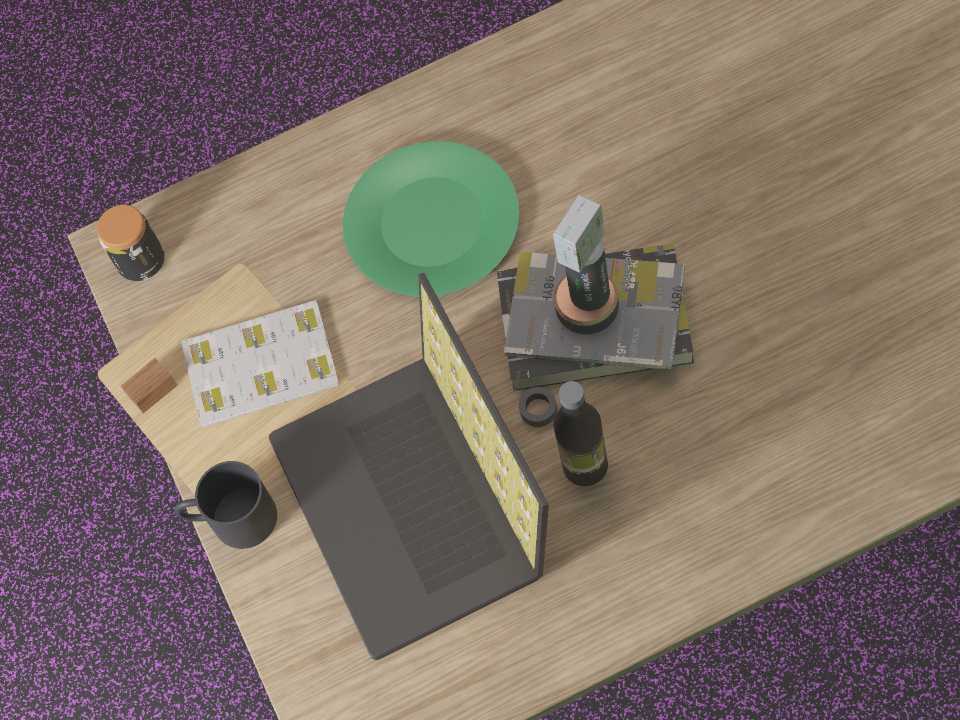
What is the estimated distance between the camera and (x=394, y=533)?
8.072 ft

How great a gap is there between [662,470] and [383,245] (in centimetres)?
52.0

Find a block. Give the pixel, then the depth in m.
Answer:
[149, 385], 2.576 m

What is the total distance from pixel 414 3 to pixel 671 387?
168.0cm

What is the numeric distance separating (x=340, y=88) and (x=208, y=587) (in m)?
1.09

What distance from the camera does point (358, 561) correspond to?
2.45 meters

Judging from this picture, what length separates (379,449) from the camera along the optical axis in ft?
8.25

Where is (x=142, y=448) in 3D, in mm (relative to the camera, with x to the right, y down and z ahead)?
(-640, 168, 3580)

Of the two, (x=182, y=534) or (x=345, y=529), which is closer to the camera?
(x=345, y=529)

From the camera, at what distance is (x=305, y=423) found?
2.54 metres

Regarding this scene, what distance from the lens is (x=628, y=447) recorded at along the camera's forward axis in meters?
2.48

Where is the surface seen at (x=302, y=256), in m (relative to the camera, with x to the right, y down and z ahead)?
(-0.251, -0.146, 2.672)

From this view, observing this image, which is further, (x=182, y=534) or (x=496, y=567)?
(x=182, y=534)

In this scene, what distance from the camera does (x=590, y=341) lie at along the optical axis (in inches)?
98.65

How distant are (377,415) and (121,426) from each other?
1.20 m

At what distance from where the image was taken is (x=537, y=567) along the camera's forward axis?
2384 mm

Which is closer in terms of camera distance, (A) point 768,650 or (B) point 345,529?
(B) point 345,529

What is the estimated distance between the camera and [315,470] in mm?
2513
